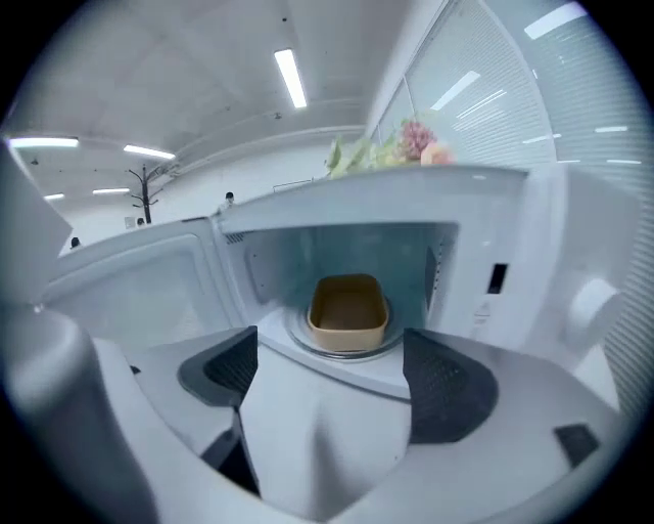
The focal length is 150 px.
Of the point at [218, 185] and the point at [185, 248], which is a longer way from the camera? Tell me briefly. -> the point at [218, 185]
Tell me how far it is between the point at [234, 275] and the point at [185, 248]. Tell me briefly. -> Around 0.3 ft.
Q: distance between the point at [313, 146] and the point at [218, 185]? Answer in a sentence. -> It's about 10.1 ft.
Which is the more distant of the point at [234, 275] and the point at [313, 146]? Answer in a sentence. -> The farther one is the point at [313, 146].
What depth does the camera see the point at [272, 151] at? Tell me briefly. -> Depth: 11.9 ft.
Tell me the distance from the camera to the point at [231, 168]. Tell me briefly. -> About 12.3 ft.
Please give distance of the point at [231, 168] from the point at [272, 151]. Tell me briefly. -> About 4.5 ft apart.
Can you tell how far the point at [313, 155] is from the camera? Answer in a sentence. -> I'd estimate 11.9 ft.
